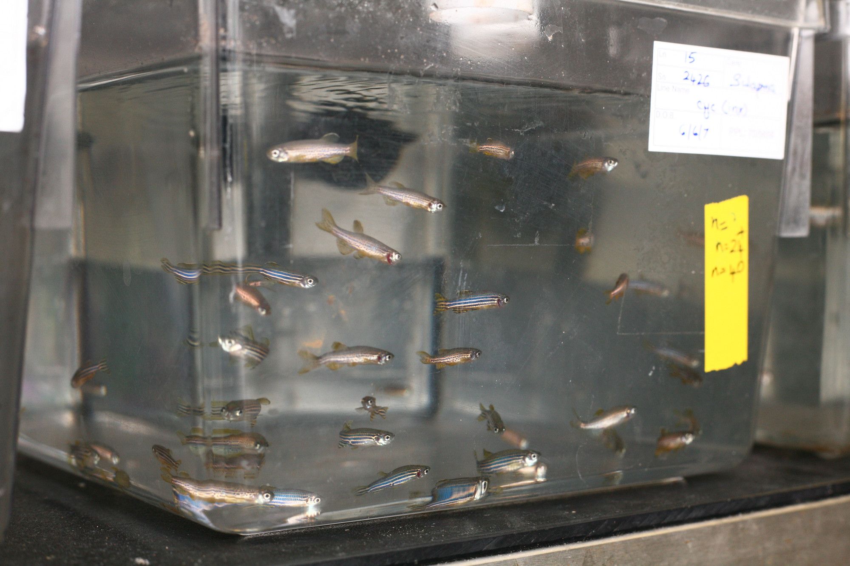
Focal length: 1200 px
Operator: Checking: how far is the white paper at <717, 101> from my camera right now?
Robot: ~515 millimeters
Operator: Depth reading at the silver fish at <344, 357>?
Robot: ~442 millimeters
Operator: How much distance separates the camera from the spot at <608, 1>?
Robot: ~485 millimeters
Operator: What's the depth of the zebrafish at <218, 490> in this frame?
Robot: ~433 millimeters
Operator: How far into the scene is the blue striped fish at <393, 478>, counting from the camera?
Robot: ~460 millimeters
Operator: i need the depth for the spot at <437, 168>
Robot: ~453 millimeters
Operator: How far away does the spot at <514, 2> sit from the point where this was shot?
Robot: ~467 millimeters
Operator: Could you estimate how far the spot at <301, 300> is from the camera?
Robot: ~435 millimeters
